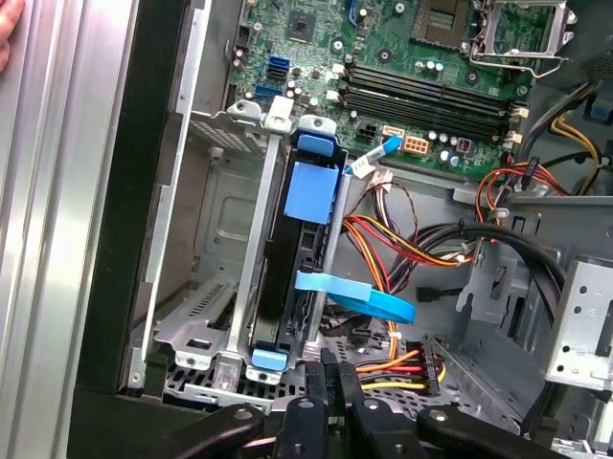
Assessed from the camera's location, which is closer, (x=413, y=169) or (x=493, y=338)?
(x=493, y=338)

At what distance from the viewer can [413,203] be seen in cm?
33.0

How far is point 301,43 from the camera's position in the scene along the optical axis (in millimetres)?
305

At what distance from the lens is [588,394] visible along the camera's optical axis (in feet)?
0.64

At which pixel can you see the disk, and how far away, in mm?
(290,273), 184 mm

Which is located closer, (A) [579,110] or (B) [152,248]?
(B) [152,248]

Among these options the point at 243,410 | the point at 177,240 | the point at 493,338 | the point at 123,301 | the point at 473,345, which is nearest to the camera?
the point at 243,410

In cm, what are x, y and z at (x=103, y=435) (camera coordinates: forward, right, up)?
(16.9, -9.2, -9.1)

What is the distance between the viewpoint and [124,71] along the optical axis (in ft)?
1.06

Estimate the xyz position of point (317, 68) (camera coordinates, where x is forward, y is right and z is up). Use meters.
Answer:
(0.306, 0.009, 0.135)

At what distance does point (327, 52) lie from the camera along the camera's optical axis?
0.31 metres

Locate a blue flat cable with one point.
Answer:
(359, 298)

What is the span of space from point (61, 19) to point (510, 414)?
445mm

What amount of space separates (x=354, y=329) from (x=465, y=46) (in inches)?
9.61

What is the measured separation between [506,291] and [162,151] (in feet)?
0.84

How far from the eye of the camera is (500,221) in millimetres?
301

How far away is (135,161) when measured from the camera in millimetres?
158

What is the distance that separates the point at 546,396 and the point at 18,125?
0.44m

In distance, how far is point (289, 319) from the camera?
18.8 centimetres
